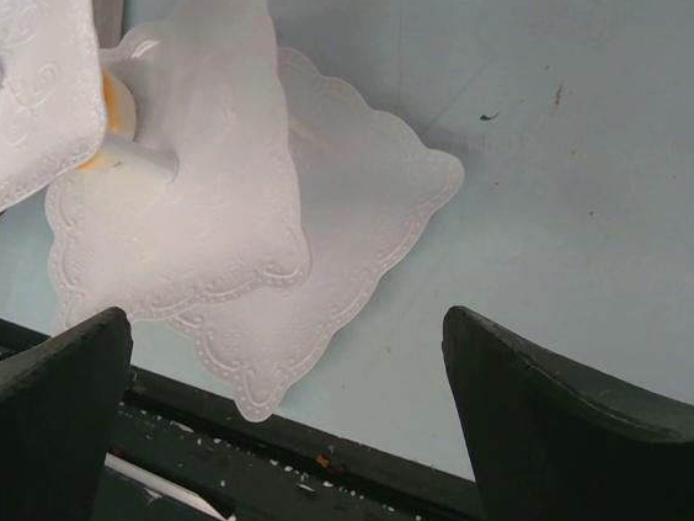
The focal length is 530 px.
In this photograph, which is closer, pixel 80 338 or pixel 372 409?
pixel 80 338

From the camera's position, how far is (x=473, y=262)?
38.5 centimetres

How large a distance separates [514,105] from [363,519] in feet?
1.03

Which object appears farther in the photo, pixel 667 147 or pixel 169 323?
pixel 169 323

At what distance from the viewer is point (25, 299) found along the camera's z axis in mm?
532

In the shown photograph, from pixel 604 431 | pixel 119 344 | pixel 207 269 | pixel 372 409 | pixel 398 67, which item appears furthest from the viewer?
pixel 398 67

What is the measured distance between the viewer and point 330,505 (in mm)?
390

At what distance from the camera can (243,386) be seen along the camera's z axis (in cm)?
41.8

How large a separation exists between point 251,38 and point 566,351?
0.905 ft

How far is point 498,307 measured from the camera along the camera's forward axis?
0.38 meters

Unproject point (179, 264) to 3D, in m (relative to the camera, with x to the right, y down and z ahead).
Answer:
(-0.101, 0.002, 0.310)

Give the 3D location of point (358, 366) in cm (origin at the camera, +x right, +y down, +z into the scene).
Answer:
(0.8, 7.9, 40.2)

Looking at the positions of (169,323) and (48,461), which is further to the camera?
(169,323)

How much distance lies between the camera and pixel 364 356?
15.78 inches

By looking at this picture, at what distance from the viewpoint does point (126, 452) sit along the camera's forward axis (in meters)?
0.46

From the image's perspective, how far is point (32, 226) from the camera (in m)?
0.55

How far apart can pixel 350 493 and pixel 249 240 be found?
21.3cm

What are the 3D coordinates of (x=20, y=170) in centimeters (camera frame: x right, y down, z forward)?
(-12.8, -3.5, 19.4)

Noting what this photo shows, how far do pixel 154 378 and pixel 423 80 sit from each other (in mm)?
342

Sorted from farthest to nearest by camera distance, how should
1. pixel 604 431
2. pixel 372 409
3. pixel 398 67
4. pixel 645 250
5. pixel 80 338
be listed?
pixel 398 67 → pixel 372 409 → pixel 645 250 → pixel 80 338 → pixel 604 431

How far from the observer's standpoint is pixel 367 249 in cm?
40.2

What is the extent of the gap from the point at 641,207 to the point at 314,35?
28.7cm

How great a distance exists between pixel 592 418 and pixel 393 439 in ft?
1.06
